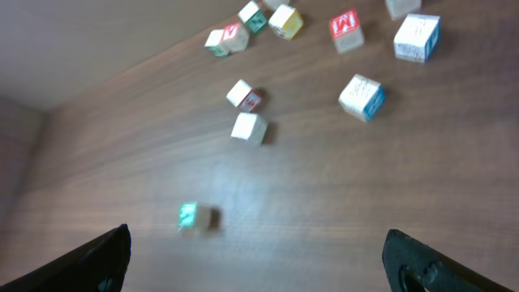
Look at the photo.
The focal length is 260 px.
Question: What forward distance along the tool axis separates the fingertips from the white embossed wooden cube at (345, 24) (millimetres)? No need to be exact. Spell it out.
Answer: Two hundred sixty-four millimetres.

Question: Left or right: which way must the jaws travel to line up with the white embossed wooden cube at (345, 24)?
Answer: Right.

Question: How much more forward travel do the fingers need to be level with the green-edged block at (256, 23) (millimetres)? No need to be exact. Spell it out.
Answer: Three hundred eighty-five millimetres.

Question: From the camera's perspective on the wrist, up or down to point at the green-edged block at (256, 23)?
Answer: Up.

